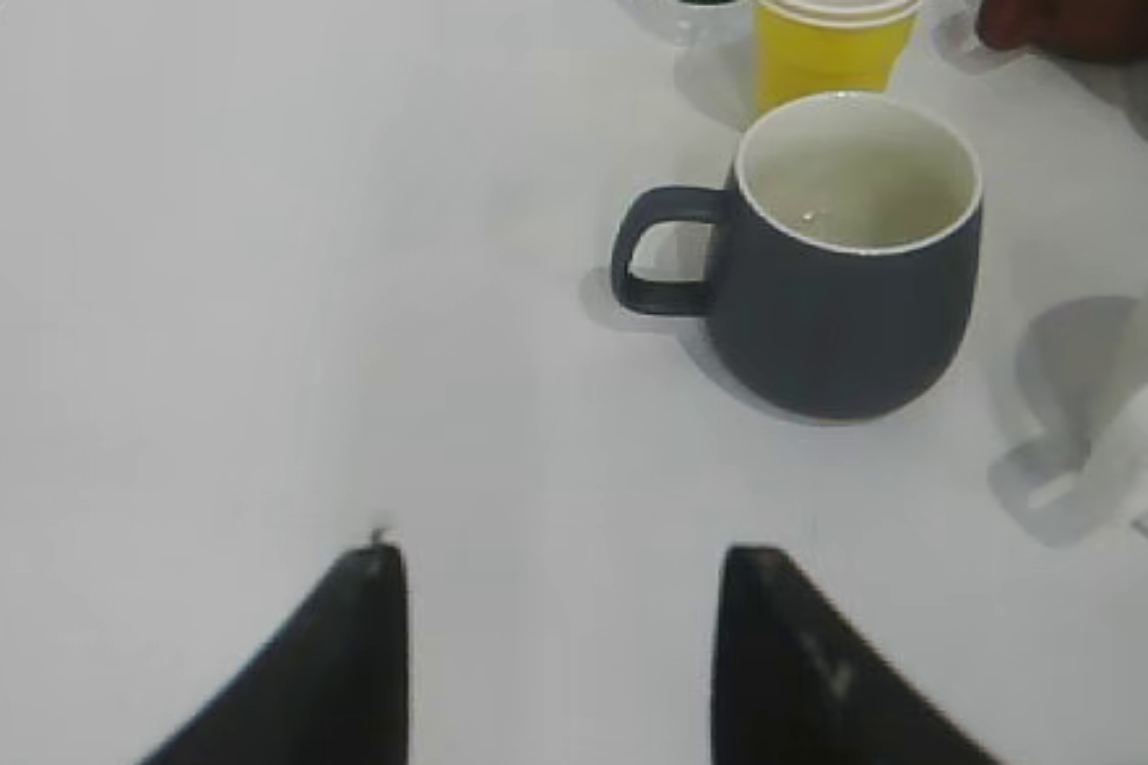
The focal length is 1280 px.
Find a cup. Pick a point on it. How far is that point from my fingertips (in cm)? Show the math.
Where the fingertips would meet: pixel (557, 675), depth ≈ 12.0 cm
Cup: pixel (831, 300), depth ≈ 39.6 cm
Forward = object depth - fingertip depth = 39.6 - 12.0 = 27.6 cm
Right of the fingertips ≈ 9.1 cm
Down from the fingertips ≈ -3.4 cm
Distance = √(forward² + right² + down²) = √(27.6² + 9.1² + (-3.4)²) = 29.3 cm
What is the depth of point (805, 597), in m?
0.106
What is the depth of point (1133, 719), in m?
0.363
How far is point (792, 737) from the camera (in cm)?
8.9
